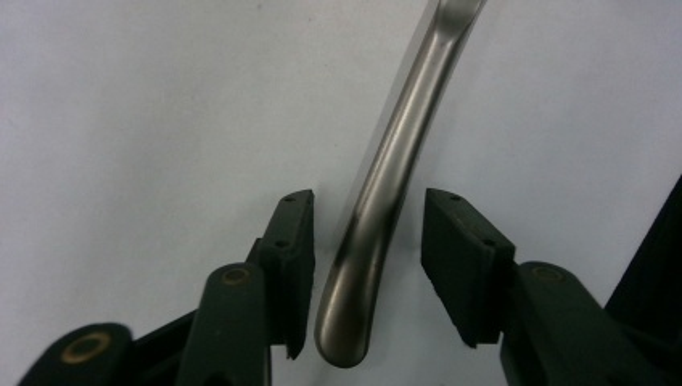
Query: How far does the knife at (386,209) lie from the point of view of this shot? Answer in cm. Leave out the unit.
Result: 11
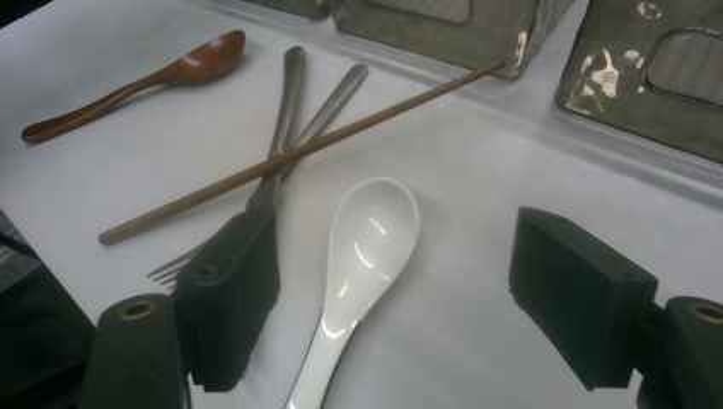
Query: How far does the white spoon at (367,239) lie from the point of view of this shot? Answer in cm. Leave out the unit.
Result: 18
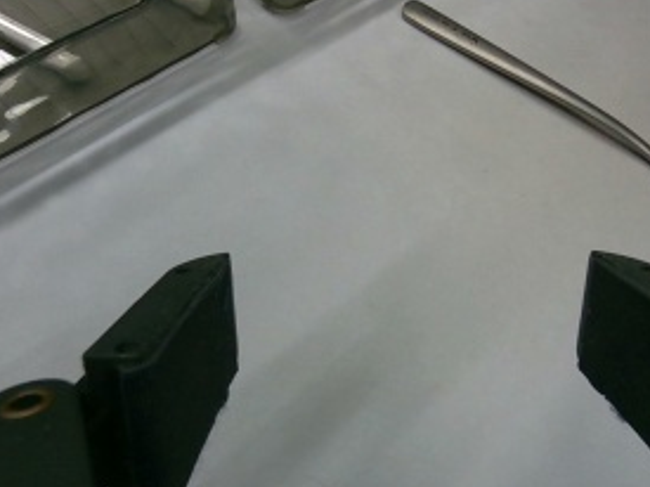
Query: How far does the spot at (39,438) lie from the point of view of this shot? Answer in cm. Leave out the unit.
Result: 6
